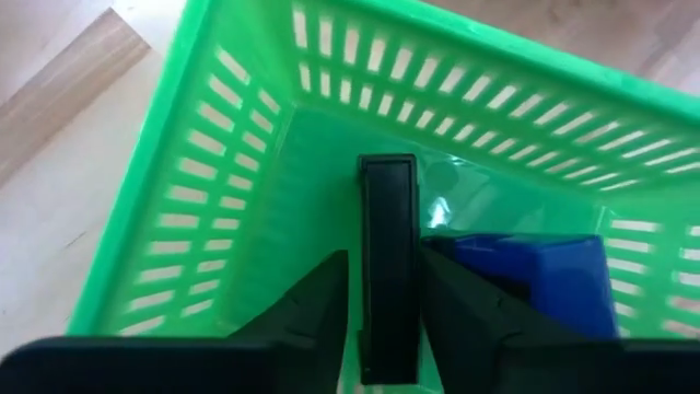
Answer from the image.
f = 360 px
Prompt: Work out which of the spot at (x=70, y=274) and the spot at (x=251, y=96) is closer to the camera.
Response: The spot at (x=251, y=96).

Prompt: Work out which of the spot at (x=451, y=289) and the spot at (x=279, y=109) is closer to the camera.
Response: The spot at (x=451, y=289).

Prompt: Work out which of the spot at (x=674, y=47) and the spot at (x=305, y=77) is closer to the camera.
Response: The spot at (x=305, y=77).

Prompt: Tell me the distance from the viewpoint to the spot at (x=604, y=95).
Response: 3 in.

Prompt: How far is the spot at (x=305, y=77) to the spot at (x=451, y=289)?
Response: 3 in.

